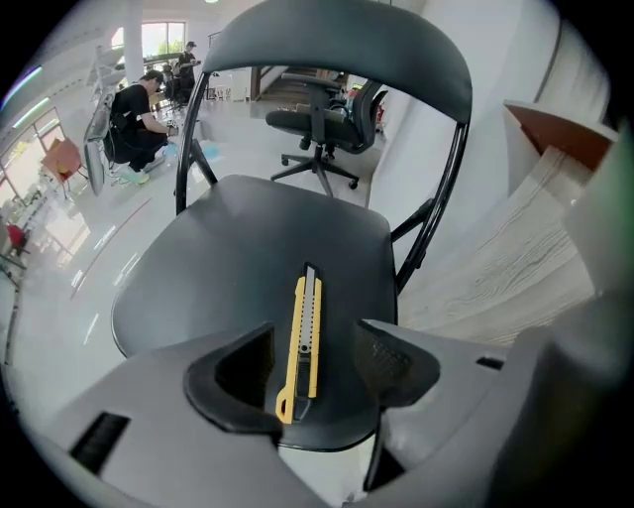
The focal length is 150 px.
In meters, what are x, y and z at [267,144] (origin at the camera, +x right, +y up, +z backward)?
(-0.452, 1.021, -1.178)

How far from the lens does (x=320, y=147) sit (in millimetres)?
841

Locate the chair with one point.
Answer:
[237,257]

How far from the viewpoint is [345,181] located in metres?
1.10

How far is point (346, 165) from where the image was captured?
3.555 feet

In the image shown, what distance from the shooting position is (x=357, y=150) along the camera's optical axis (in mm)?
651

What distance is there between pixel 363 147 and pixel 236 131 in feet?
4.43

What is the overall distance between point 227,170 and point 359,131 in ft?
3.33

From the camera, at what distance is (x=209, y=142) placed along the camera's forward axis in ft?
4.08

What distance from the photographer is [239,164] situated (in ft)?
3.46

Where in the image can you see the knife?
[302,343]

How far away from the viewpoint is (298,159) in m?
1.05

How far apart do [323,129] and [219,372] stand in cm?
84.7

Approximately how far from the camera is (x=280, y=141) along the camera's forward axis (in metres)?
1.14

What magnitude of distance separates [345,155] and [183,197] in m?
1.14

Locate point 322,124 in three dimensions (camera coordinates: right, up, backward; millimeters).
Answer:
(29, 608, -575)
